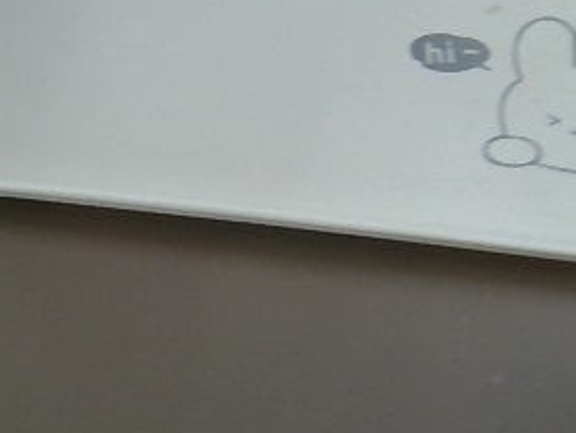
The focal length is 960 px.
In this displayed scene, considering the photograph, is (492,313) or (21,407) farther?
(492,313)

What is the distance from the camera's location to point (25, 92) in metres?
0.35

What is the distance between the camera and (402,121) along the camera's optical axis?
35.7cm

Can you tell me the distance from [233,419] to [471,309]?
88mm

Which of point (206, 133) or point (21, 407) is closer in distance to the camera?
point (21, 407)

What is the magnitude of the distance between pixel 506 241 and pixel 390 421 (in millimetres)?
71

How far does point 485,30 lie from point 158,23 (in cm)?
12.2

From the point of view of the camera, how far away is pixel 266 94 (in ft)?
1.18

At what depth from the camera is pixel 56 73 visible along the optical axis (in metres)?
0.36

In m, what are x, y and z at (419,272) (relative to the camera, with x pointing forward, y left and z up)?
(0.336, -0.044, -0.019)

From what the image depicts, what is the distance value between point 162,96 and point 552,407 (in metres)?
0.17

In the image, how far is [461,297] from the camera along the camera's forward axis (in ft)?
1.09

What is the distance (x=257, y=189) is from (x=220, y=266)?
1.24 inches

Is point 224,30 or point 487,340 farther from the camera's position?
point 224,30

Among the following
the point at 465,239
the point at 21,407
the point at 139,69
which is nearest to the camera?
the point at 21,407

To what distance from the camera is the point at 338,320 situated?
32.8 centimetres

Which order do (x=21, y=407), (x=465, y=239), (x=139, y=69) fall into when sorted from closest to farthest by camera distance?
1. (x=21, y=407)
2. (x=465, y=239)
3. (x=139, y=69)

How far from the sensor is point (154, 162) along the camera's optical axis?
0.34m

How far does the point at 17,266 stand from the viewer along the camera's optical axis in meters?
0.33

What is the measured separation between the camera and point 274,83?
36.0cm

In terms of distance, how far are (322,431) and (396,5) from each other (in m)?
0.17

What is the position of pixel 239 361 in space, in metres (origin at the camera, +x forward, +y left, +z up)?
(0.320, 0.016, -0.049)

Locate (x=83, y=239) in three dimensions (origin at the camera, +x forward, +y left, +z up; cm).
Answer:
(33.3, 7.2, -0.8)
